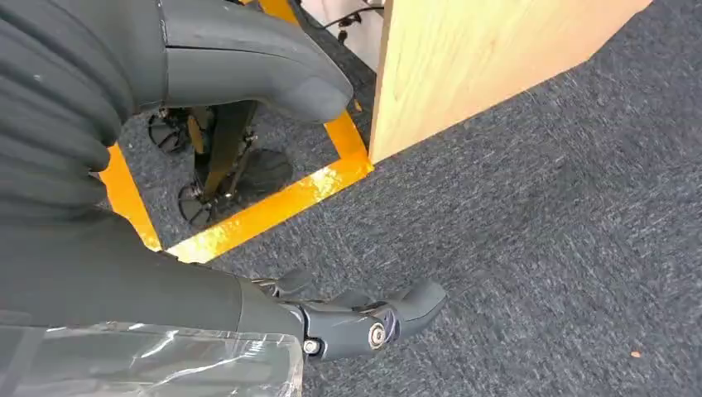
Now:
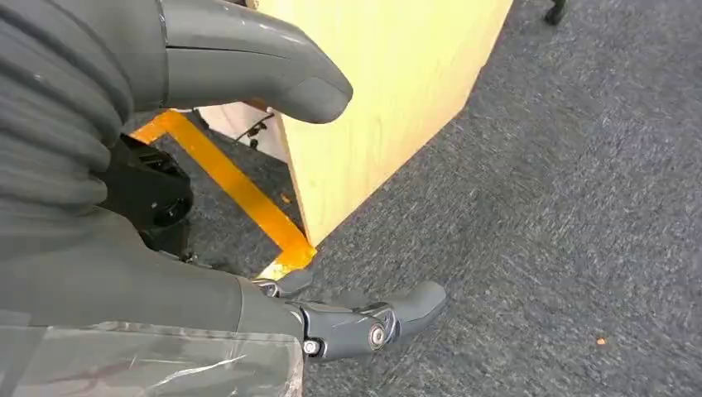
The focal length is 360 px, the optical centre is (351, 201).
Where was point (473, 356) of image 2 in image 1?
[494, 320]
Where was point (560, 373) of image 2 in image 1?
[577, 367]
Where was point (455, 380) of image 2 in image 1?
[469, 335]
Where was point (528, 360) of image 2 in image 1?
[549, 343]
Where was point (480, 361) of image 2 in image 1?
[500, 327]
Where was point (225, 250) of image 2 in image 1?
[285, 140]
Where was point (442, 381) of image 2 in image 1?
[455, 331]
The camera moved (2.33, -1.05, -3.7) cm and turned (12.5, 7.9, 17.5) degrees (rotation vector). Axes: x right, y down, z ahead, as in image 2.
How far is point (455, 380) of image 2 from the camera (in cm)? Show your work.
In image 1: (469, 335)
Lens distortion: small
Without the rotation = (469, 335) rotated by (-12.5, -7.9, -17.5) degrees = (474, 385)
Parallax in x = 474 − 455 = 19 px
Pixels from centre = 474 − 351 = 123 px
Depth = (focal length × move right − pixels from centre × move ahead) / parallax = (360 × 2.33 − 123 × (-3.7)) / 19 = (838.8 − (-455.1)) / 19 = 1293.9 / 19 = 68.1 cm
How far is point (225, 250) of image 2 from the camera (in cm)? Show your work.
In image 1: (285, 140)
Lens distortion: small
Without the rotation = (285, 140) rotated by (-12.5, -7.9, -17.5) degrees = (229, 248)
Parallax in x = 229 − 225 = 4 px, too small to triangulate
Depth ≈ 80.1 cm
